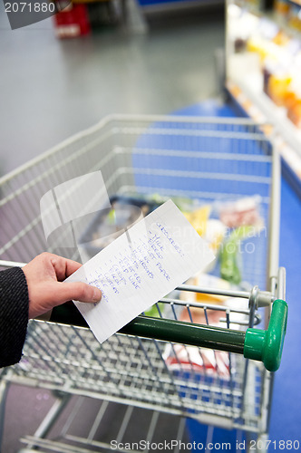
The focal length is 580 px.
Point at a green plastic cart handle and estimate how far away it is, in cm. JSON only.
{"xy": [220, 336], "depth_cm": 93.1}
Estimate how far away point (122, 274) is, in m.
0.983
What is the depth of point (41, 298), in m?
0.949
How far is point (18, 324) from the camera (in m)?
0.937
